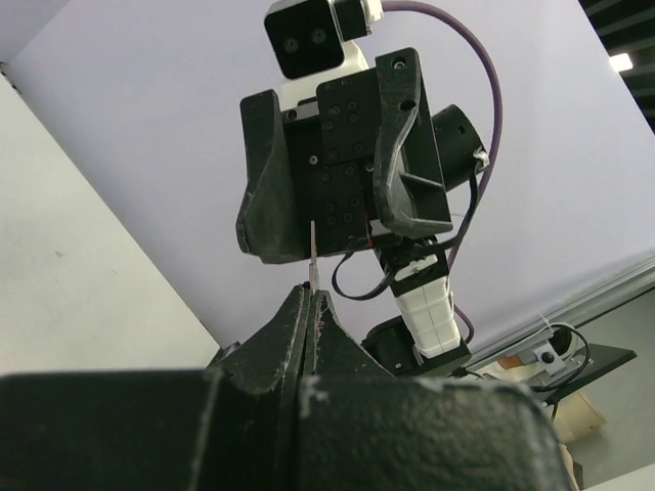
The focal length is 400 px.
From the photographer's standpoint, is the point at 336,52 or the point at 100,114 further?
the point at 100,114

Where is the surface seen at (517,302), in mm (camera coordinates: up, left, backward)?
(-107, -392, -818)

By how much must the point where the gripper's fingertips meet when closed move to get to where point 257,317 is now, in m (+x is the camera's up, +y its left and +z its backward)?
(-0.132, 0.145, -0.742)

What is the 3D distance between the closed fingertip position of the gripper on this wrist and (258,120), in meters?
0.12

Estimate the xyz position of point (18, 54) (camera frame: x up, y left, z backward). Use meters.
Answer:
(0.393, 0.616, -0.801)

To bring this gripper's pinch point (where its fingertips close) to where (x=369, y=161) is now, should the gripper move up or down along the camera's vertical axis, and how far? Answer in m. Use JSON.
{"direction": "up", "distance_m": 0.068}

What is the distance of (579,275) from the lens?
0.79 m

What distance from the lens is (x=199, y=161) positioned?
81.7 centimetres

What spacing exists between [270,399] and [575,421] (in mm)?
3076

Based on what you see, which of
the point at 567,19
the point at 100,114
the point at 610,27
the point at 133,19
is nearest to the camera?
the point at 567,19

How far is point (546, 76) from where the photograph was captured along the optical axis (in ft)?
2.33

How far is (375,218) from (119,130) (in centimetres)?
77.3

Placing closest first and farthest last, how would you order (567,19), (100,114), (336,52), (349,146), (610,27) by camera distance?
(349,146)
(336,52)
(567,19)
(100,114)
(610,27)

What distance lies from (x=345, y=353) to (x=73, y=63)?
3.139ft

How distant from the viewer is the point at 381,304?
33.22 inches

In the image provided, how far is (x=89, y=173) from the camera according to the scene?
2.777 feet

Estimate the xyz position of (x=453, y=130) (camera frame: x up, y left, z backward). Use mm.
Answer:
(87, -94, -292)

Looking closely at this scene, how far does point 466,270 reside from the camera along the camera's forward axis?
815 millimetres

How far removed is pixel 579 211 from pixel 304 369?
845 millimetres

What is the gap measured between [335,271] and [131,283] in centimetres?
38.6

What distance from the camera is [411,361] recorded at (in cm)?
53.1

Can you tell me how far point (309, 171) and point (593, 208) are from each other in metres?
0.73

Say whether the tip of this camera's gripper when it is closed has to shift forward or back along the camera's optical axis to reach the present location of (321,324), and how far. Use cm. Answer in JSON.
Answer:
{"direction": "back", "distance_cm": 4.5}

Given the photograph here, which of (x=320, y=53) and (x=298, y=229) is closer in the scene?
(x=298, y=229)

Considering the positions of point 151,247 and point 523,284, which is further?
point 151,247

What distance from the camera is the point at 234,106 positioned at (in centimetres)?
78.1

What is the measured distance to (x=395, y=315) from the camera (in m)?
0.85
